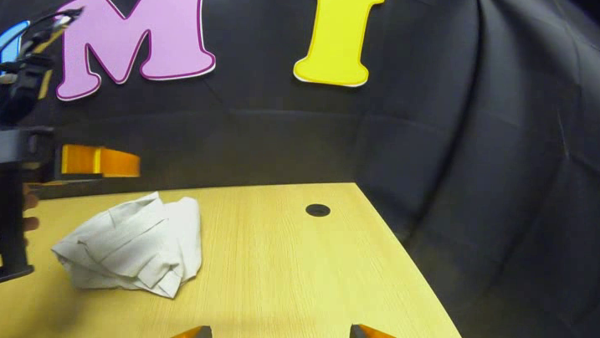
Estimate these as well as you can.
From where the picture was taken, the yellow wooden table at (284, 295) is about 14 in away.
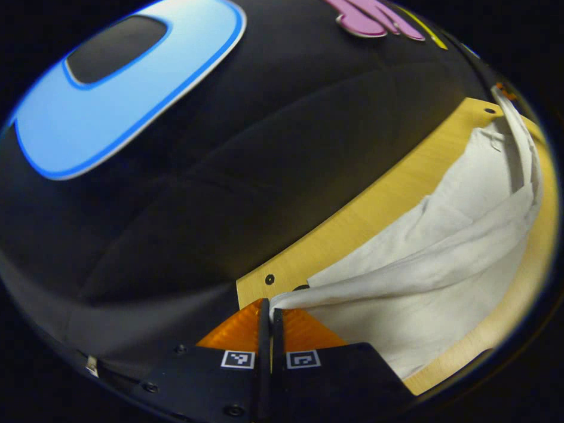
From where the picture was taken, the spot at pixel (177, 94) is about 4 in away.
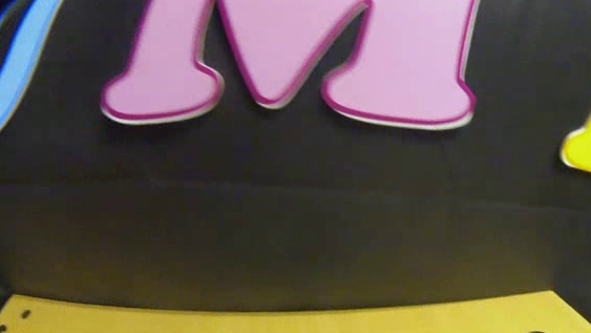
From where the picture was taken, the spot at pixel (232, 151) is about 12 in away.
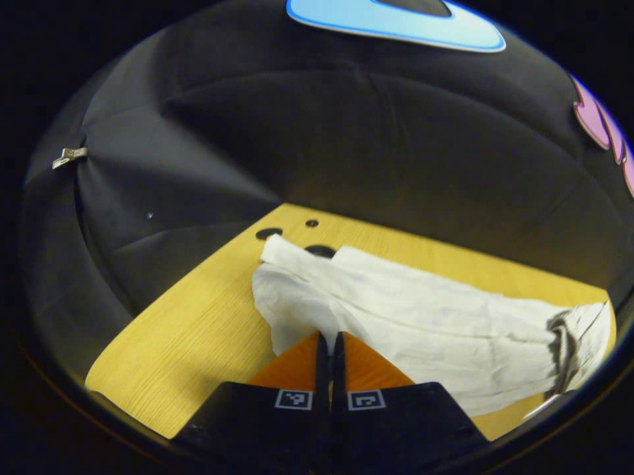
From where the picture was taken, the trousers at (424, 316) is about 8 in away.
